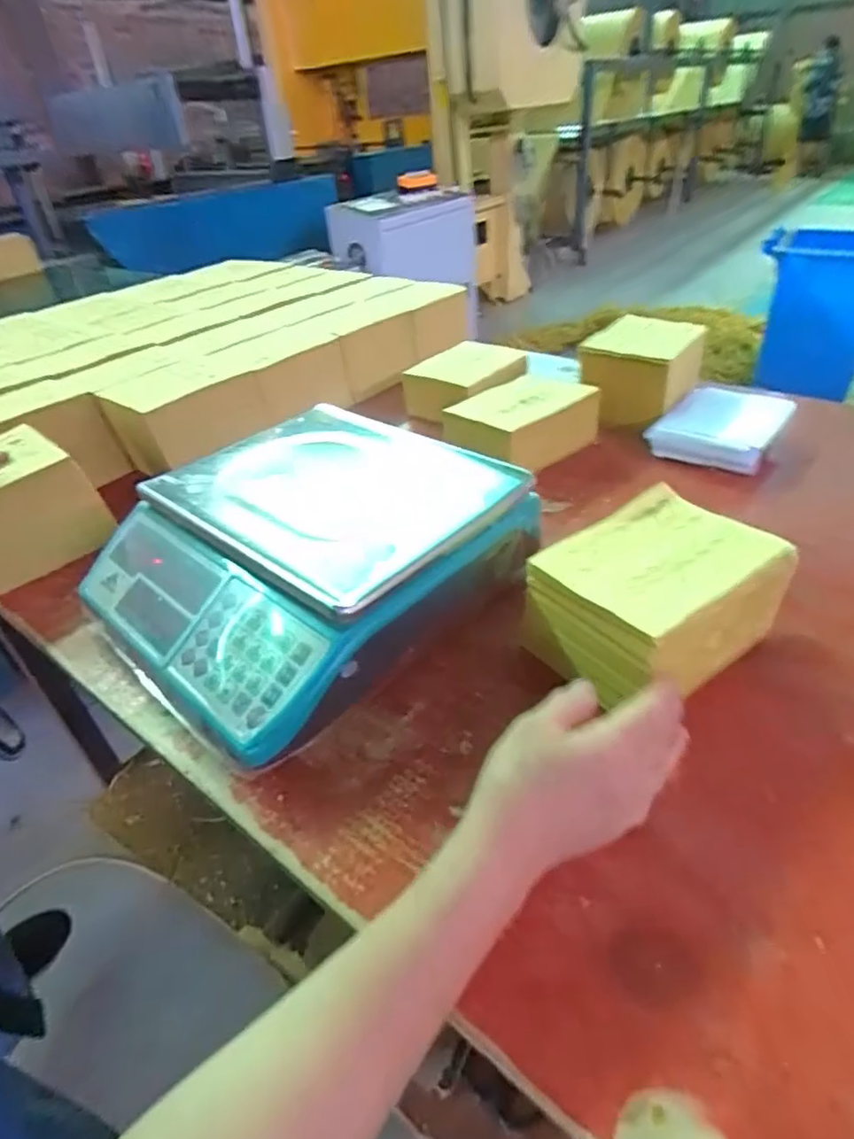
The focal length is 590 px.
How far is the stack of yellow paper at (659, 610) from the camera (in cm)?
45.9
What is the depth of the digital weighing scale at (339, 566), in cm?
54.8
